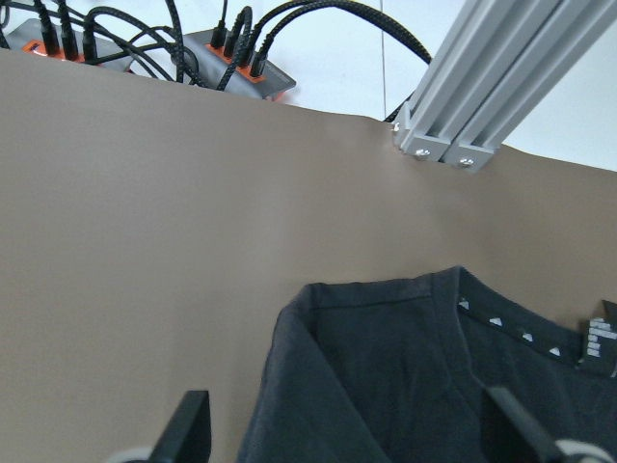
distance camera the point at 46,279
9.6 inches or so.

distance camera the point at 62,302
9.5 inches or so.

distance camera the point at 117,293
9.9 inches or so.

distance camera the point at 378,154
13.8 inches or so.

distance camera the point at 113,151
11.5 inches or so.

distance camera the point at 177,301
10.2 inches or so.

